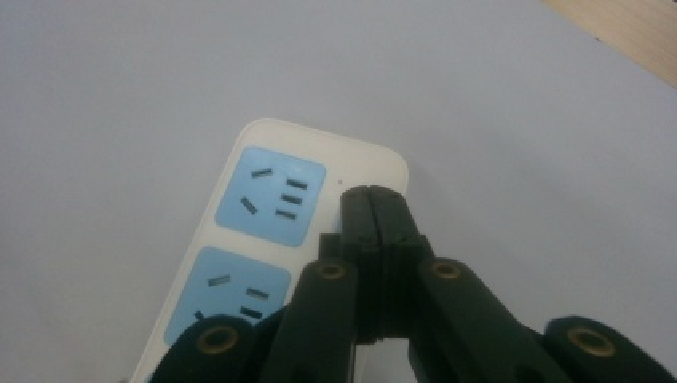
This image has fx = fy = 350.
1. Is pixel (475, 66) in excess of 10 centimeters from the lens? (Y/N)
Y
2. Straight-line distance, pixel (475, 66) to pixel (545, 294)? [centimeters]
about 12.3 centimeters
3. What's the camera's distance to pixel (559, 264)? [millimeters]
about 155 millimeters
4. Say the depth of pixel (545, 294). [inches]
about 5.9 inches
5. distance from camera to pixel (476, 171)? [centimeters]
about 17.0 centimeters
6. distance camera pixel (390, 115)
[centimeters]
about 18.0 centimeters
